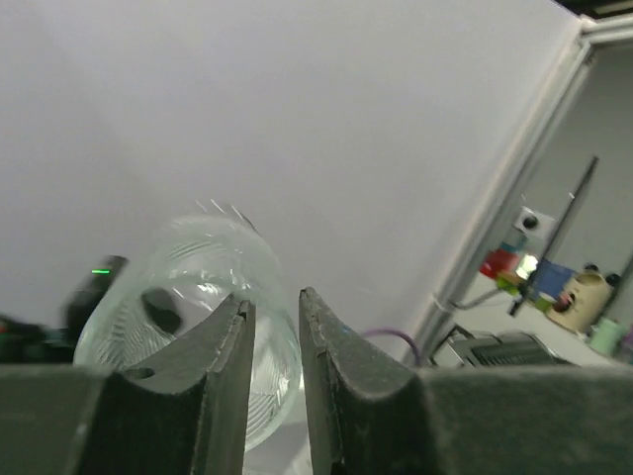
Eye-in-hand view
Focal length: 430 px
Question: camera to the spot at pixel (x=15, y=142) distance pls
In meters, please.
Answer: 0.535 m

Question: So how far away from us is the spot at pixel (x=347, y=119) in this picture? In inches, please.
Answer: 23.8 in

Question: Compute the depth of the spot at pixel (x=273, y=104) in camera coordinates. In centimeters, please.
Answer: 57.5 cm

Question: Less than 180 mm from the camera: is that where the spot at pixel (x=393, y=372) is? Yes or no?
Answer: yes

